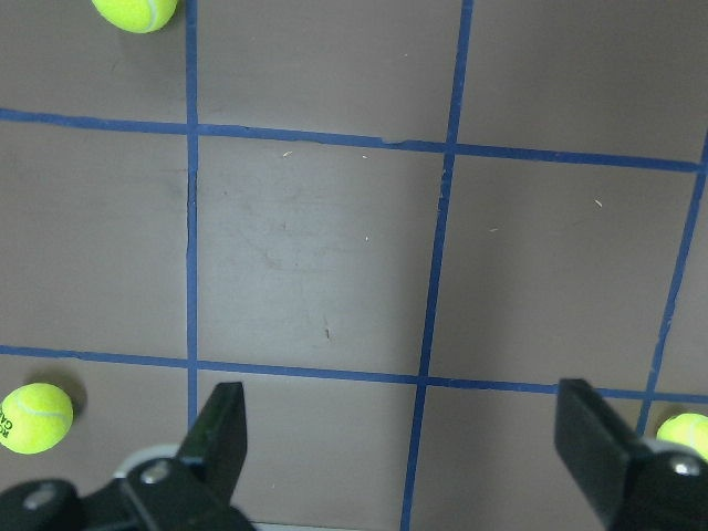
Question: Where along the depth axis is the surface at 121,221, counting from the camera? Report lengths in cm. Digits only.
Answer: 49.9

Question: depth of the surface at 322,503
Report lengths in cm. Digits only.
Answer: 57.8

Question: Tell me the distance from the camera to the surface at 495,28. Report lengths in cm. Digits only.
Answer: 45.5

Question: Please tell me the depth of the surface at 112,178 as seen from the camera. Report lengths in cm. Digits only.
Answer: 48.9

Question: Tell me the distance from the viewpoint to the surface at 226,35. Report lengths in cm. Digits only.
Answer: 45.8

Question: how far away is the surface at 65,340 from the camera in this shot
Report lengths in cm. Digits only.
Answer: 53.0

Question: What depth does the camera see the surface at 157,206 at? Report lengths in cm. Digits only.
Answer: 49.6

